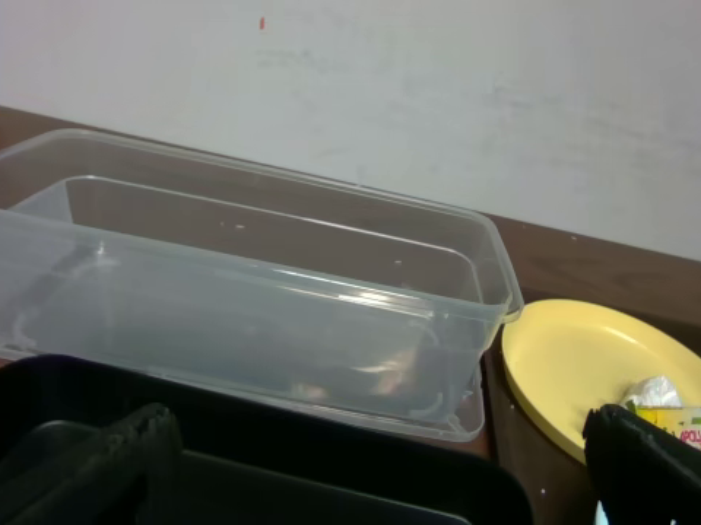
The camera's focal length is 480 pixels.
- Out of the spot at pixel column 43, row 341 and the spot at pixel column 459, row 290, which one is the farther away?
= spot at pixel column 459, row 290
- From where this photo was taken, how far away is the spot at pixel column 494, row 314 in inches? Roughly is fine. Just the number.
= 9
- How much further from the lens than the spot at pixel column 270, row 245 is the spot at pixel column 465, row 75 in inches? Roughly is fine. Just the number.
= 6
- Along the viewing direction, how far away is the spot at pixel column 336, row 273 in inches? Roughly is fine. Just the number.
= 15
- depth from camera for the spot at pixel column 116, row 171
I need it in inches. Roughly is fine. Just the number.
= 14
